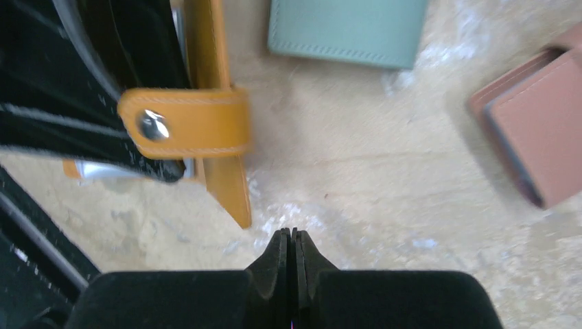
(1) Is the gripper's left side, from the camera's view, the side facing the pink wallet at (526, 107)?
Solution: No.
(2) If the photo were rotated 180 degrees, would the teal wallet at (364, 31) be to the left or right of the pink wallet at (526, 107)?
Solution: Right.
